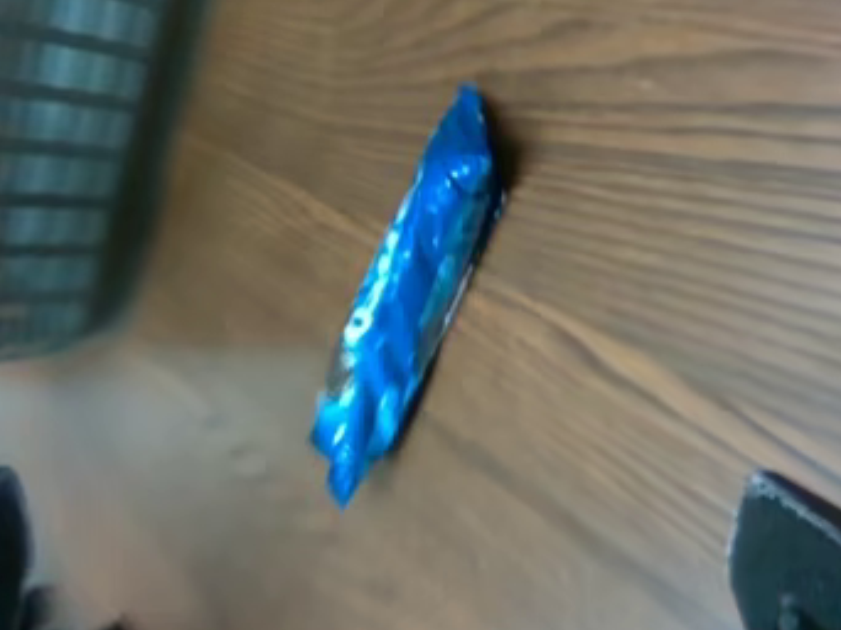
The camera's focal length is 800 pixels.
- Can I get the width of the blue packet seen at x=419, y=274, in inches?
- 1.7 inches
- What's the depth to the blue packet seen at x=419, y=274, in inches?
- 13.5 inches
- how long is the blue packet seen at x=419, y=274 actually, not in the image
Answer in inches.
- 7.2 inches
